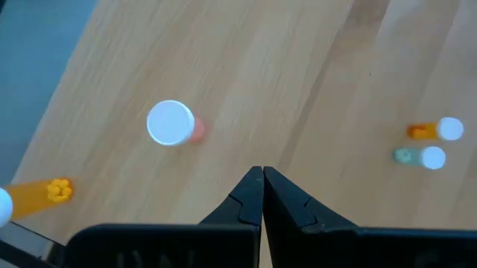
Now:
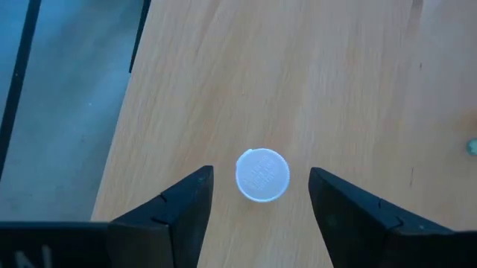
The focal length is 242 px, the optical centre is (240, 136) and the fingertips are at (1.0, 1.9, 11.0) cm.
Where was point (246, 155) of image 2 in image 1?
[159, 105]
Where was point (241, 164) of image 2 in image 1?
[153, 112]
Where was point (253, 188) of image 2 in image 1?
[159, 133]
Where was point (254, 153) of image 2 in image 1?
[165, 104]
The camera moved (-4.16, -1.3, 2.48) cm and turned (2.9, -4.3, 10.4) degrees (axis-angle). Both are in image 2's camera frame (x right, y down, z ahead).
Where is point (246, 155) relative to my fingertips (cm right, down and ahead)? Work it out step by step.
Same point in image 1: (159, 105)
Lens distortion: small
With the camera's turn undone = (159, 105) rotated by (-2.9, 4.3, -10.4) degrees = (176, 131)
Parallax in x = 176 - 246 = -70 px
Pixels from centre = 176 - 240 = -64 px
Depth = (focal length * move right - pixels from centre * move ahead) / parallax = (242 * (-4.16) - (-64) * 2.48) / (-70) = (-1006.72 - (-158.72)) / (-70) = -848 / (-70) = 12.1 cm
Right of the camera = (x - centre x) * depth / focal length = (246 - 240) * 12.1 / 242 = 0.3 cm
Down from the camera = (y - centre y) * depth / focal length = (155 - 136) * 12.1 / 242 = 1.0 cm
Offset = (right, down, depth) - fingertips = (0.3, 1.0, 12.1) - (1.0, 1.9, 11.0) = (-0.7, -0.9, 1.1) cm
Is that point where the fingertips would close? maybe
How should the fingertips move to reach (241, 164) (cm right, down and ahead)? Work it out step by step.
Same point in image 1: (153, 112)
Lens distortion: small
With the camera's turn undone = (153, 112) rotated by (-2.9, 4.3, -10.4) degrees = (171, 139)
Parallax in x = 171 - 241 = -70 px
Pixels from centre = 171 - 240 = -69 px
Depth = (focal length * move right - pixels from centre * move ahead) / parallax = (242 * (-4.16) - (-69) * 2.48) / (-70) = (-1006.72 - (-171.12)) / (-70) = -835.6 / (-70) = 11.9 cm
Right of the camera = (x - centre x) * depth / focal length = (241 - 240) * 11.9 / 242 = 0.0 cm
Down from the camera = (y - centre y) * depth / focal length = (164 - 136) * 11.9 / 242 = 1.4 cm
Offset = (right, down, depth) - fingertips = (0.0, 1.4, 11.9) - (1.0, 1.9, 11.0) = (-1.0, -0.5, 0.9) cm
Is that point where the fingertips would close? maybe
